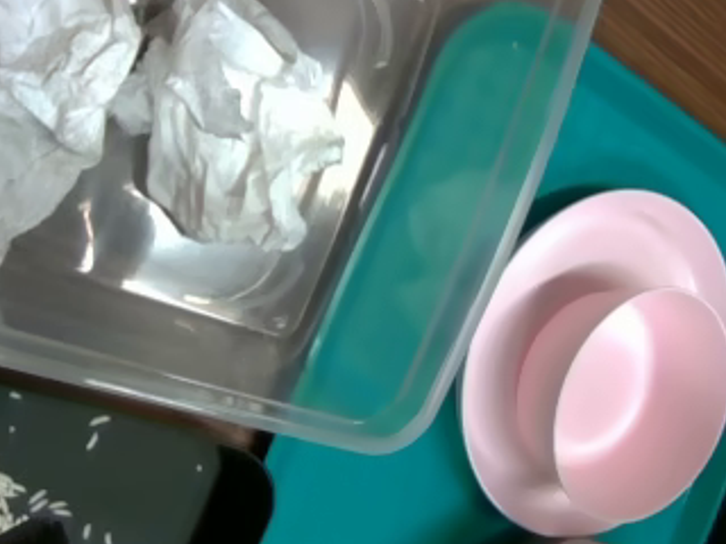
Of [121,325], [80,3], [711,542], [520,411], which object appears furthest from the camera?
[711,542]

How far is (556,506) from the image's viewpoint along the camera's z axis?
0.375 metres

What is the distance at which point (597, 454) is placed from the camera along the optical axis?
0.393 m

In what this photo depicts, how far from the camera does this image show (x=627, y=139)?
15.01 inches

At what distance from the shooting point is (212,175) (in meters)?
0.262

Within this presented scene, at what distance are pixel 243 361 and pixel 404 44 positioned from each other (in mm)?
149

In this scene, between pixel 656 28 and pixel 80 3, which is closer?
pixel 80 3

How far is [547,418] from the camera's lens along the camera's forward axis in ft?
1.066

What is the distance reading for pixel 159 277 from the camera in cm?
29.0

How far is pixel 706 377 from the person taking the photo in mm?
376

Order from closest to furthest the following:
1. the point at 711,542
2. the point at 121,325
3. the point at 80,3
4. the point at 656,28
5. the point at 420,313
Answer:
1. the point at 80,3
2. the point at 420,313
3. the point at 121,325
4. the point at 656,28
5. the point at 711,542

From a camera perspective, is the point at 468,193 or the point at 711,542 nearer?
the point at 468,193

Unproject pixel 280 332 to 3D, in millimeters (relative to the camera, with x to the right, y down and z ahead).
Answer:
(-34, 25, 314)

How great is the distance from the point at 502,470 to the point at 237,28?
0.236 meters

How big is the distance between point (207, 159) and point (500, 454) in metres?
0.201

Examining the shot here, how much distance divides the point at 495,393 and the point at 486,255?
0.449 feet

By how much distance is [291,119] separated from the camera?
27.2cm

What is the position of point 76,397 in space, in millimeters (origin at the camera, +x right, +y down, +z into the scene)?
(-108, 48, 287)

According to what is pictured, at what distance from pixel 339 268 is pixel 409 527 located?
139 mm

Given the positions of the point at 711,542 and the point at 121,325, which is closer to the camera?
the point at 121,325

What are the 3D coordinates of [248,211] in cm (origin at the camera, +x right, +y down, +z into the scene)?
(-4.0, -2.1, 27.1)

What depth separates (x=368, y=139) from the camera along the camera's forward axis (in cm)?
31.4

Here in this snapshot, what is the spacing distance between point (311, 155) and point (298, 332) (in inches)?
3.03
